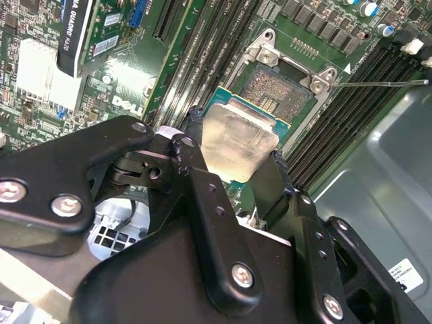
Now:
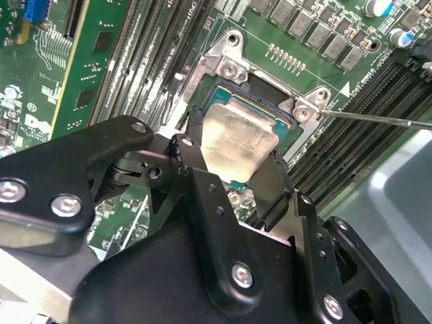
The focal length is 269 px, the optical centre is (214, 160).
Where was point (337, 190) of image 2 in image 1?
[343, 147]
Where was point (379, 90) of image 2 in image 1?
[371, 68]
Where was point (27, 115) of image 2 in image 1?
[114, 96]
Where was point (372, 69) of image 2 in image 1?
[366, 53]
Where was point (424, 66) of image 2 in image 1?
[401, 49]
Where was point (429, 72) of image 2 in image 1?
[405, 53]
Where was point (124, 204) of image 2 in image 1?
hidden
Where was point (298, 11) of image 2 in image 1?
[314, 15]
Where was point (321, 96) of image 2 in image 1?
[330, 74]
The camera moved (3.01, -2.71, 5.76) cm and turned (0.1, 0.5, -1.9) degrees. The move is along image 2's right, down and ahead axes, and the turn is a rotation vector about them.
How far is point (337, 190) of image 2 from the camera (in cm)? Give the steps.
Same point in image 1: (343, 147)
Lens distortion: small
Corrected for the turn = (343, 147) rotated by (-0.1, -0.5, 1.9) degrees = (340, 152)
Disparity in y = 152 - 190 = -38 px
Pixels from centre = 152 - 160 = -8 px
Depth = (focal length * move down - pixels from centre * move ahead) / disparity = (269 * (-2.71) - (-8) * 5.76) / (-38) = (-728.99 - (-46.08)) / (-38) = -682.91 / (-38) = 18.0 cm
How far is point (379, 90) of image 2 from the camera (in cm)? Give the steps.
Same point in image 1: (371, 68)
Lens distortion: small
Corrected for the turn = (371, 68) rotated by (-0.1, -0.5, 1.9) degrees = (371, 74)
Disparity in y = 74 - 90 = -16 px
Pixels from centre = 74 - 160 = -86 px
Depth = (focal length * move down - pixels from centre * move ahead) / disparity = (269 * (-2.71) - (-86) * 5.76) / (-16) = (-728.99 - (-495.36)) / (-16) = -233.63 / (-16) = 14.6 cm
